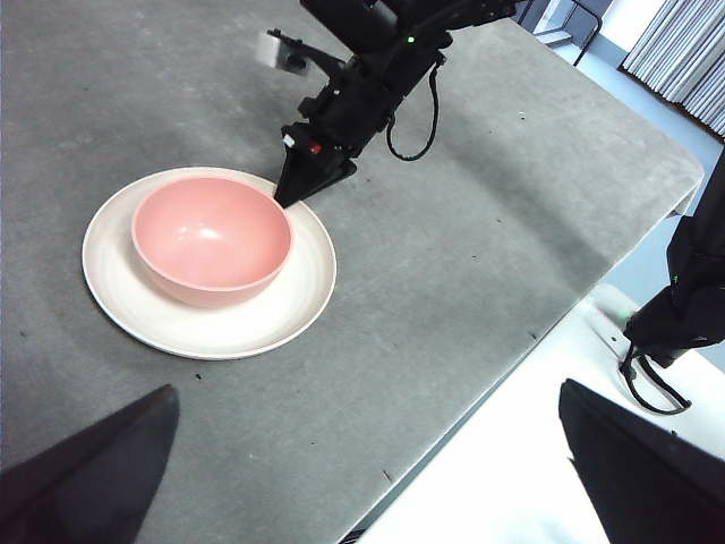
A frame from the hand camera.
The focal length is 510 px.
Query: Operator question: is the bowl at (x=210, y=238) to the gripper's left in this view? Answer in JSON.
Result: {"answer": true}
Query: Is the plate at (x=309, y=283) positioned less than 10 inches from the arm's fingertips? Answer in JSON.
Result: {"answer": false}
Query: Along the approach axis only, how far from the fingertips to the bowl (inches)? Answer in JSON.
Result: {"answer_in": 14}
